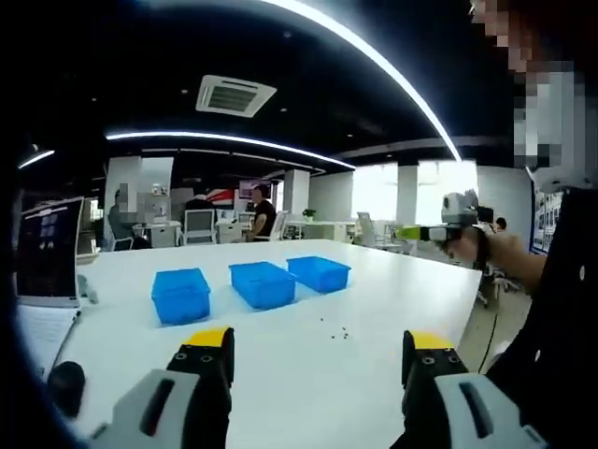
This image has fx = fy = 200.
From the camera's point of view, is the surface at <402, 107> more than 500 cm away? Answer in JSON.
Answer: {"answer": false}
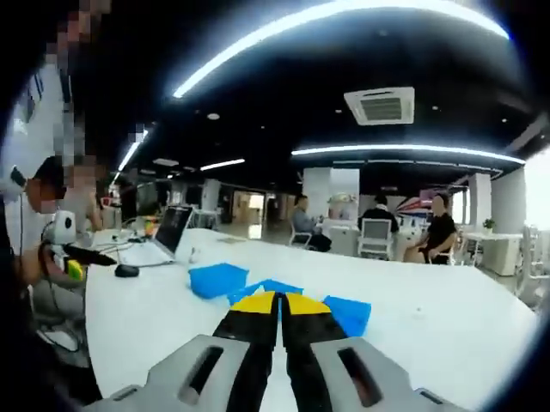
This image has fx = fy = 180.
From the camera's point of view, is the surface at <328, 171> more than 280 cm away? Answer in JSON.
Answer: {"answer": true}
